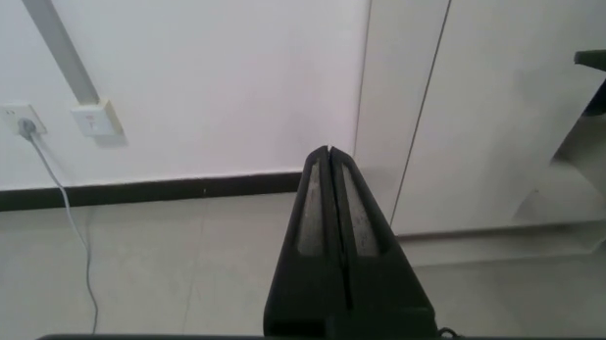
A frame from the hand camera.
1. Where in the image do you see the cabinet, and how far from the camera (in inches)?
<461, 109>, 15 in
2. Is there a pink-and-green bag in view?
no
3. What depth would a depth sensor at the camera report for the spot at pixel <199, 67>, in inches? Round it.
21 in or so.
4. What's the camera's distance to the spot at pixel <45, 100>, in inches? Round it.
22 in from the camera.
